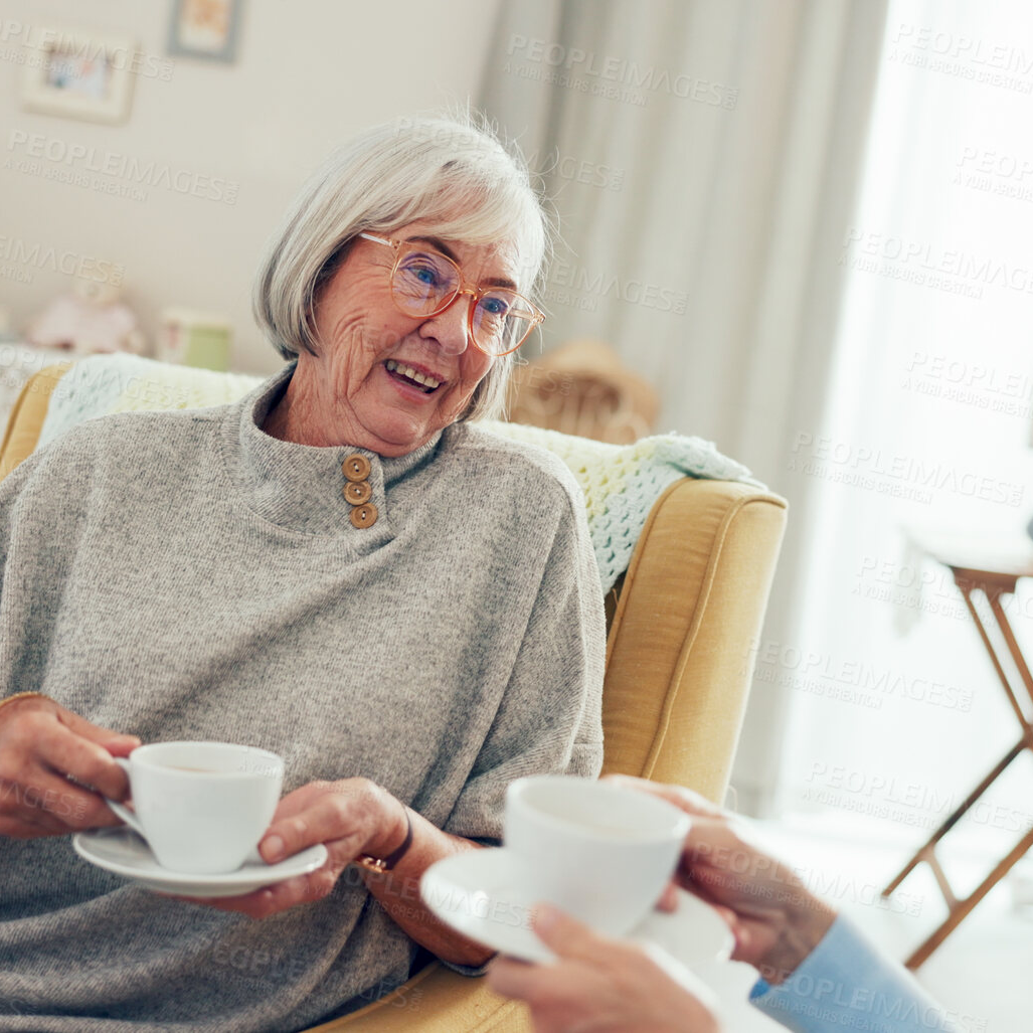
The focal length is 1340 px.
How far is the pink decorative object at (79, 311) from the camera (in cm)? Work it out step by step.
Edge pixels: (28, 336), (142, 335)
Physical size ~ 26.7 cm
Size in the image = sqrt((142 - 28)**2 + (336 - 335)**2) = 114 px
Distance = focal length * physical size / size in the image = 1340 * 26.7 / 114 = 313.8 cm
